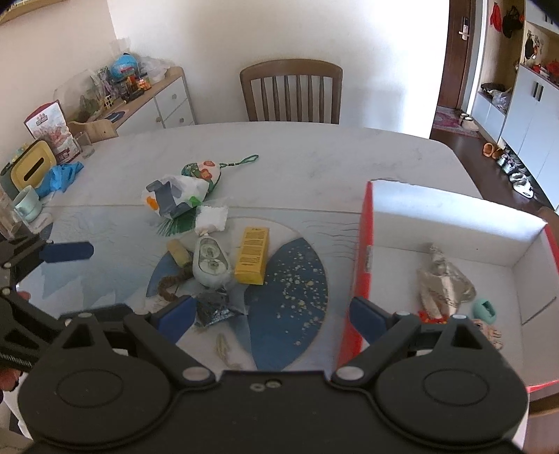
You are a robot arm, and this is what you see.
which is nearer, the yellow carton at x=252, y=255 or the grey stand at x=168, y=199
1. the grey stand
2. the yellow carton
2
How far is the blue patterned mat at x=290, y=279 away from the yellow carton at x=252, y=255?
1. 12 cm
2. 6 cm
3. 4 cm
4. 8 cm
2
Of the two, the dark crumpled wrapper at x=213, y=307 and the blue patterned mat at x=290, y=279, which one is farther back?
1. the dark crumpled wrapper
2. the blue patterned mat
2
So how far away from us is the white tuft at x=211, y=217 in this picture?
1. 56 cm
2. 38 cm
2
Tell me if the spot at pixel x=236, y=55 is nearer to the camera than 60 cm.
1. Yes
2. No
2
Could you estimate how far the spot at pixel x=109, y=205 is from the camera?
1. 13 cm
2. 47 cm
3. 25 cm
2
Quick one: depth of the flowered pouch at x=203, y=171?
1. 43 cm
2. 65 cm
1
